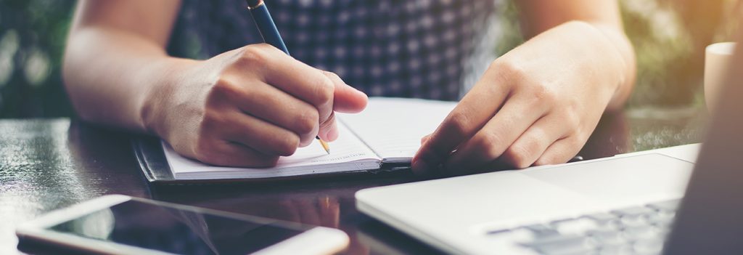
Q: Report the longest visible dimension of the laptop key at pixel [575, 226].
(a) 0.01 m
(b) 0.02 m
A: (b)
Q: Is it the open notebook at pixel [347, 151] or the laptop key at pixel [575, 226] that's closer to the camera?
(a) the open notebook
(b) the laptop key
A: (b)
